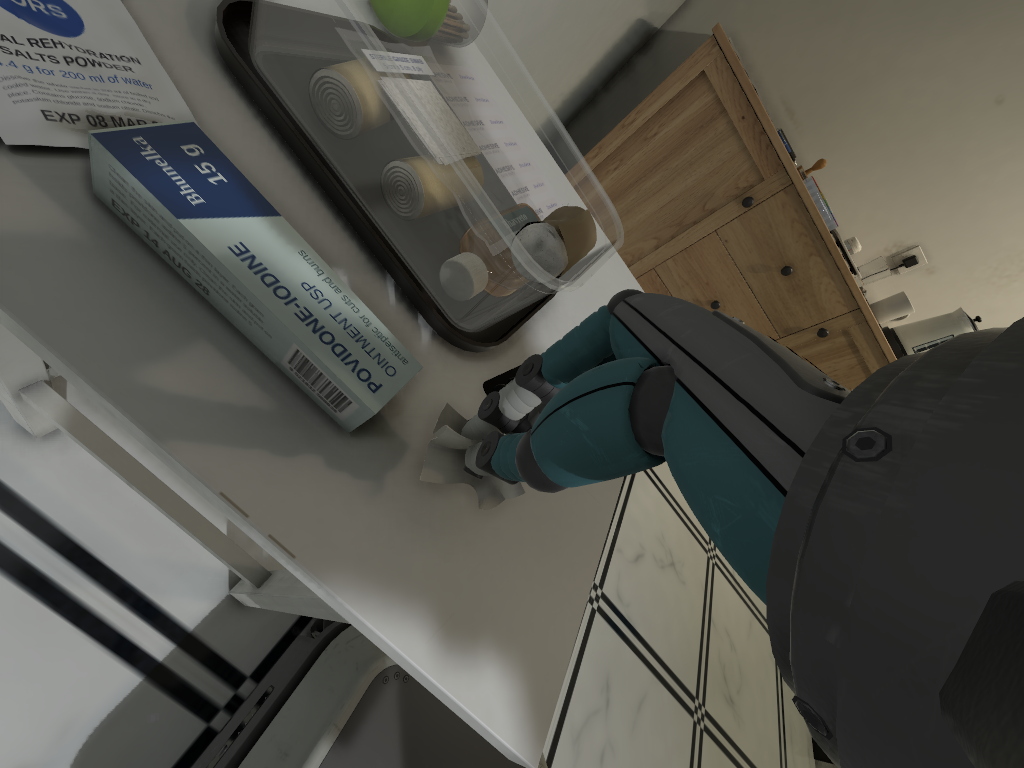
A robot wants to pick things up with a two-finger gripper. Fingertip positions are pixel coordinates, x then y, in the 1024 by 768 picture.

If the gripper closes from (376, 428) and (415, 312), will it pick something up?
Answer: No

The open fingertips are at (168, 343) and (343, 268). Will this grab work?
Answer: Yes

